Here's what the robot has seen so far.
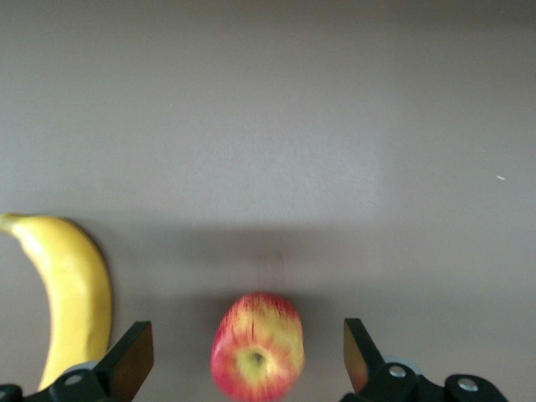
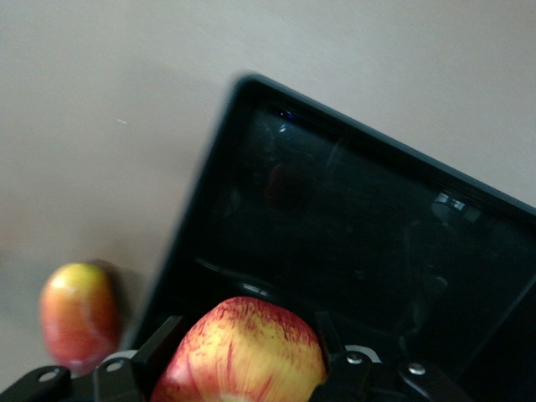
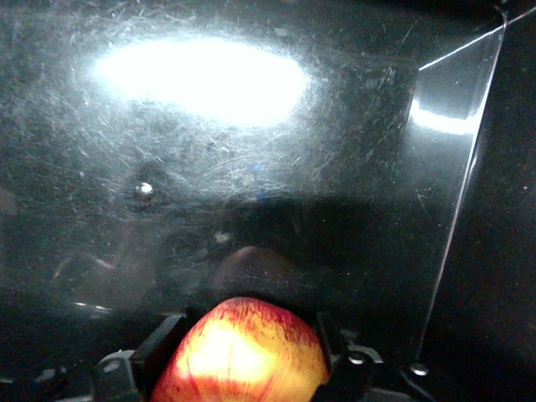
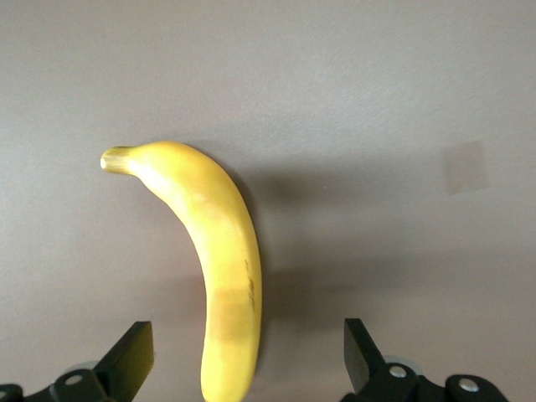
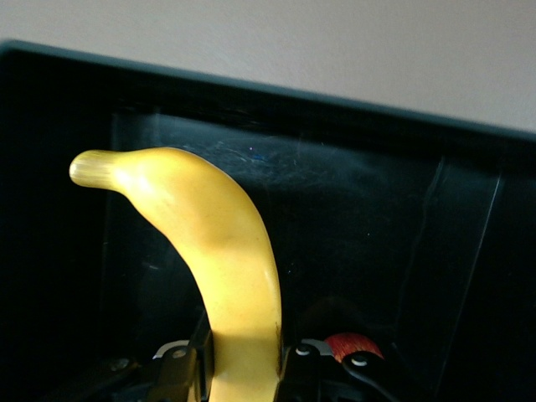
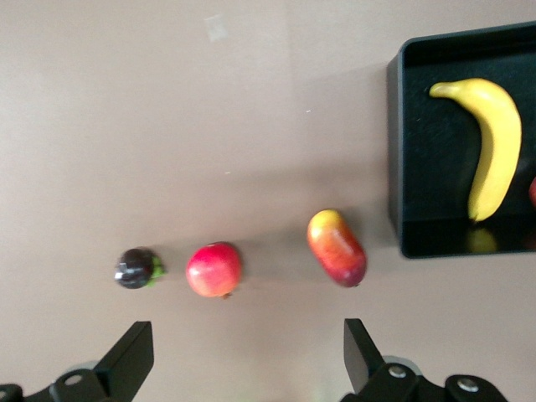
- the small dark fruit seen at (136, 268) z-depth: 48.3 centimeters
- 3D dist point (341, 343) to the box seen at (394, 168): 32.3 centimeters
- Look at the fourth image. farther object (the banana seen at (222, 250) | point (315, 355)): point (315, 355)
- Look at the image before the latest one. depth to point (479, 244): 25.9 centimeters
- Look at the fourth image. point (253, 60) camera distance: 19.8 centimeters
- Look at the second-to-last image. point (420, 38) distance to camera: 23.0 centimeters
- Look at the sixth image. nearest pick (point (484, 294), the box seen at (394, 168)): the box seen at (394, 168)
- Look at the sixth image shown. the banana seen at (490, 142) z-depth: 40.7 centimeters
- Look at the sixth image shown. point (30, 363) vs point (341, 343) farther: point (30, 363)
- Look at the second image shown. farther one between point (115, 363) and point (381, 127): point (381, 127)
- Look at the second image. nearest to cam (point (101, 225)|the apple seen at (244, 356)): the apple seen at (244, 356)
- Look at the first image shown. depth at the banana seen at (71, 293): 24.5 centimeters
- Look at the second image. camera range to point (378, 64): 26.0 centimeters
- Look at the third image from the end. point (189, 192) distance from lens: 19.3 centimeters
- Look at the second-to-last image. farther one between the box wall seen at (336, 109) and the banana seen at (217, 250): the box wall
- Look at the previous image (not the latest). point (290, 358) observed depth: 11.3 centimeters
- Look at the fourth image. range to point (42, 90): 21.7 centimeters
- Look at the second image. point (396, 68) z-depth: 26.0 centimeters
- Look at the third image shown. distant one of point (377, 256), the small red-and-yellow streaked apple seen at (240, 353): point (377, 256)
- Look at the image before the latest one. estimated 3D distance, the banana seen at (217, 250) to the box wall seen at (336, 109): 8.6 centimeters
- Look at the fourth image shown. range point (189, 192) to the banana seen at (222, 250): 4.0 centimeters
